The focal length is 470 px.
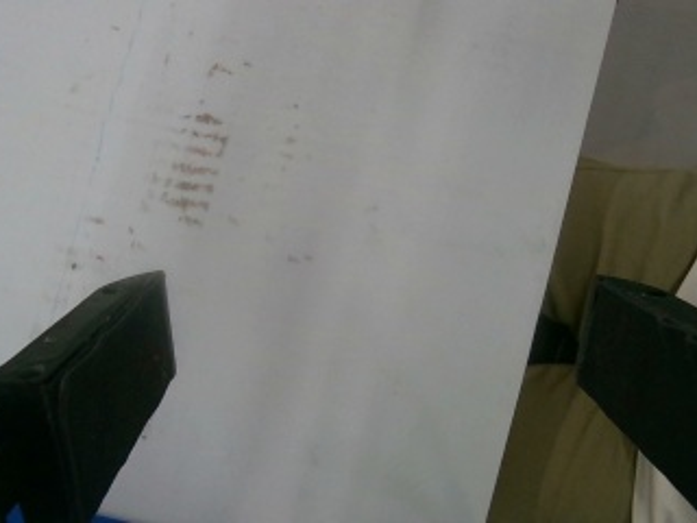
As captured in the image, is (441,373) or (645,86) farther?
(645,86)

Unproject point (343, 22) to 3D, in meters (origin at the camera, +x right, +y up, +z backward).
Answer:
(-0.004, 0.157, -0.311)

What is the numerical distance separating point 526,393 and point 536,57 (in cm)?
28.5

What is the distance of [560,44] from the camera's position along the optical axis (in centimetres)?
32.2

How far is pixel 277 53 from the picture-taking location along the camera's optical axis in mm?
306

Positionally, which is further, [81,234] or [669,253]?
[669,253]

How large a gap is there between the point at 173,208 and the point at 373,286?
0.14 metres

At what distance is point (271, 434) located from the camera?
0.963 ft

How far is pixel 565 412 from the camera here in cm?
42.7

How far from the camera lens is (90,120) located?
11.59 inches

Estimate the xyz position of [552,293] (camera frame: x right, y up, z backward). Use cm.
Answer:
(19.5, -3.0, -46.2)

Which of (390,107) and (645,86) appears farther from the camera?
(645,86)

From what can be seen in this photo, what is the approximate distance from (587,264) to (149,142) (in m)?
0.39

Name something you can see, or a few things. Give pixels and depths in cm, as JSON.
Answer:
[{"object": "white sheet", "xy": [321, 271], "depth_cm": 30.1}]

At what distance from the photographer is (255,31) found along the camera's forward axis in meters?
0.31

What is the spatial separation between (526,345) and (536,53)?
194 millimetres

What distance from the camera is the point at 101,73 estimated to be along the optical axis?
0.973 ft

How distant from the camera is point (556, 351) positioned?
0.49 metres
